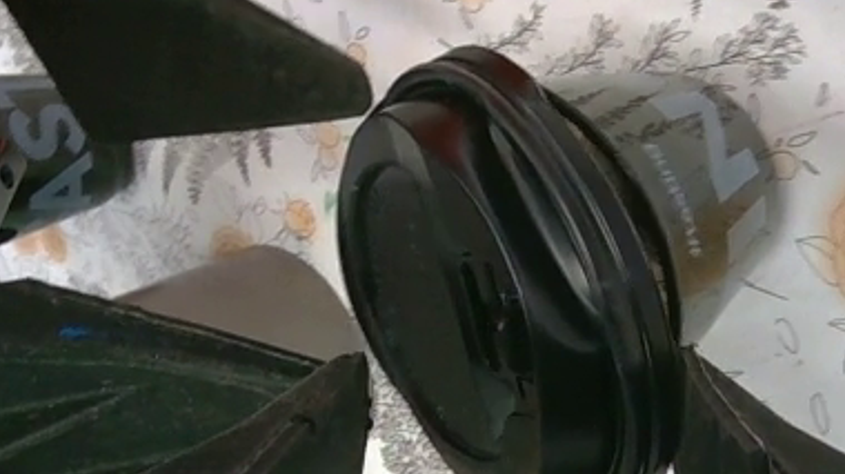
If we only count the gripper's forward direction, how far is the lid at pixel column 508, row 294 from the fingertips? 0.013 m
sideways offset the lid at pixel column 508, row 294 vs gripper Left by 0.002 m
